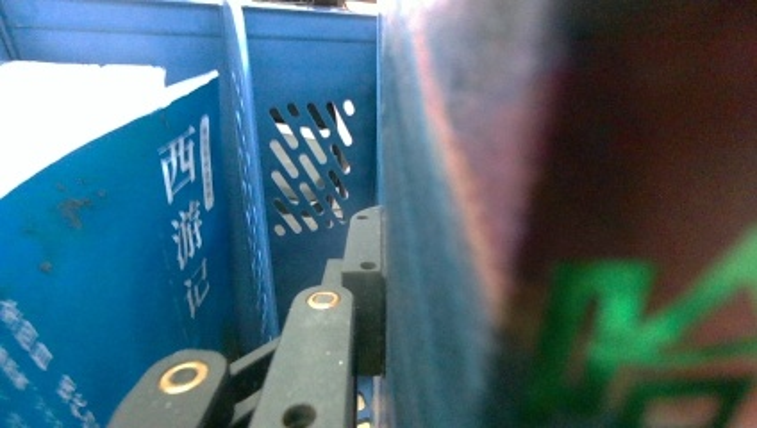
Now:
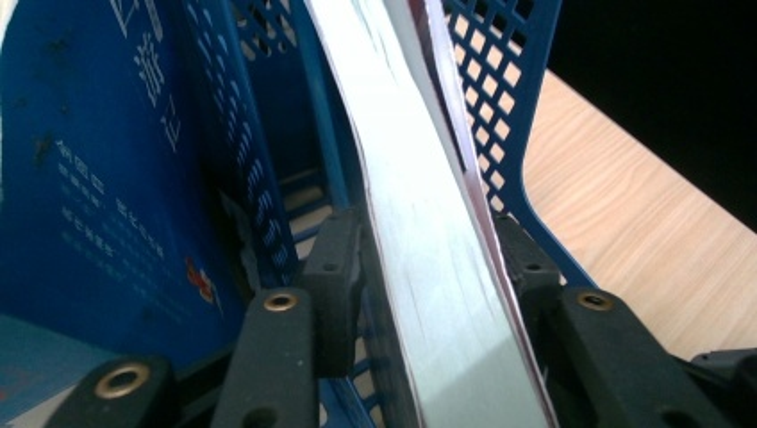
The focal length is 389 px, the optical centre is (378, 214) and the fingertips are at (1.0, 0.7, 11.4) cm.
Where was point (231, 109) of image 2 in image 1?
[258, 279]
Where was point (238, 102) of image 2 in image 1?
[261, 270]
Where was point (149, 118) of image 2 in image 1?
[169, 280]
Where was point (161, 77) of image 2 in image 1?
[199, 242]
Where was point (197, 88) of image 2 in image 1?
[238, 256]
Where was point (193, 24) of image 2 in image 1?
[244, 197]
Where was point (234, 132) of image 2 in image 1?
[260, 304]
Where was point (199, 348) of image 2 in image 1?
out of view
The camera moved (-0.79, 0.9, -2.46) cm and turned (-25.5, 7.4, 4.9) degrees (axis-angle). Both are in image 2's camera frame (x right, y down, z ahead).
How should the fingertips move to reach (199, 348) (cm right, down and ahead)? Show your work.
Same point in image 1: out of view, so can't triangulate
Depth by eye ≈ 12.8 cm
Right of the camera = (x - centre x) × depth / focal length = (199 - 378) × 12.8 / 389 = -5.9 cm
Down from the camera = (y - centre y) × depth / focal length = (348 - 214) × 12.8 / 389 = 4.4 cm
Offset = (right, down, depth) - fingertips = (-5.9, 4.4, 12.8) - (1.0, 0.7, 11.4) = (-6.9, 3.7, 1.4) cm
Is that point where the fingertips would close? no
